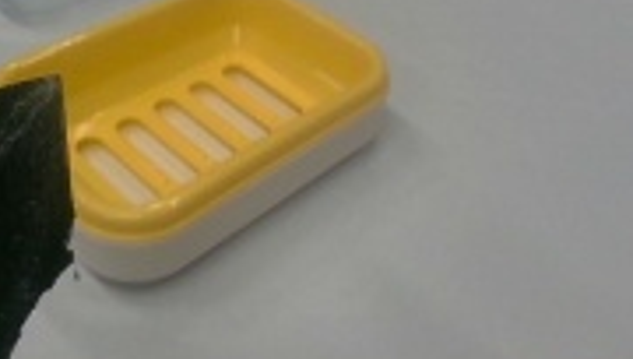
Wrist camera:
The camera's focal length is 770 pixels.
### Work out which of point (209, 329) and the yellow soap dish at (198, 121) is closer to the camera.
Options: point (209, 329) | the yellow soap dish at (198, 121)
point (209, 329)

